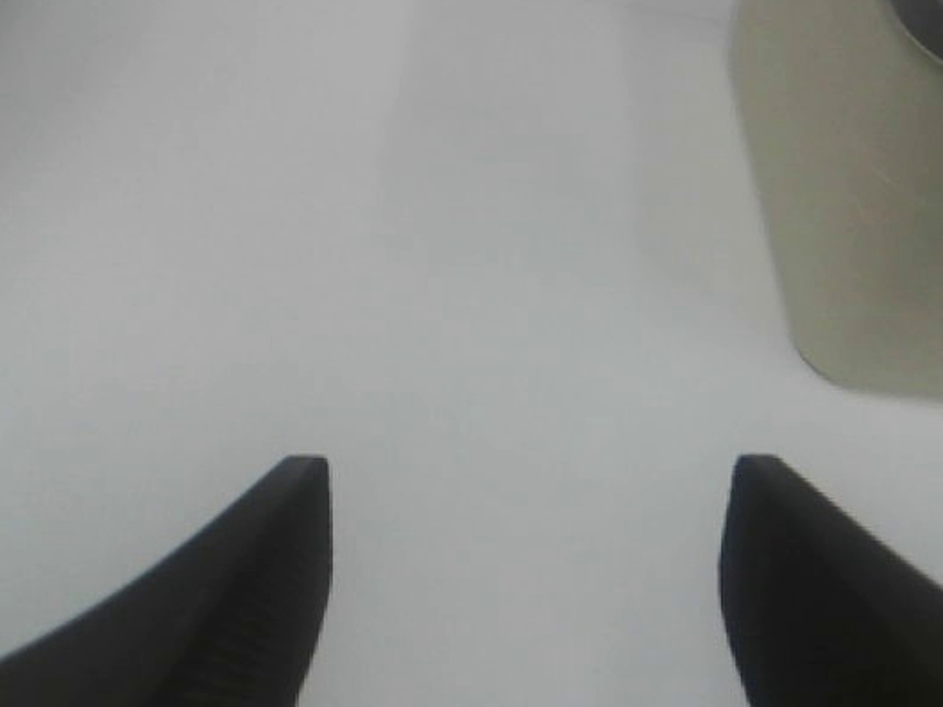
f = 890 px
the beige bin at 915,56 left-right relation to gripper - right
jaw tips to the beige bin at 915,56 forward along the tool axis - 26 centimeters
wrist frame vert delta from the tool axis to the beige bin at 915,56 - 3 centimeters up
